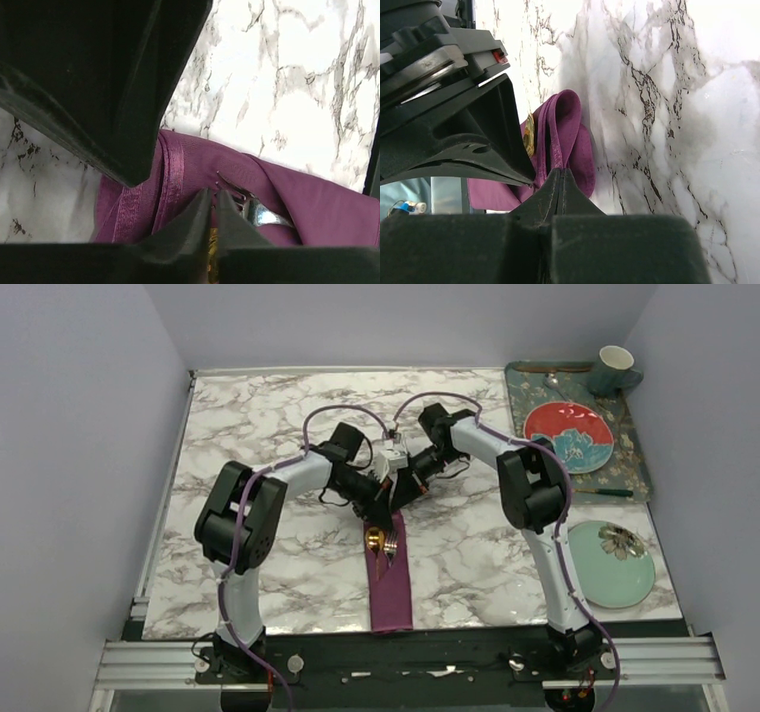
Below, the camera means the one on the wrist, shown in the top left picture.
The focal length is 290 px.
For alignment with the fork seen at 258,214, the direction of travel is right.
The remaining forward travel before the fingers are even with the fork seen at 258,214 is 13 mm.
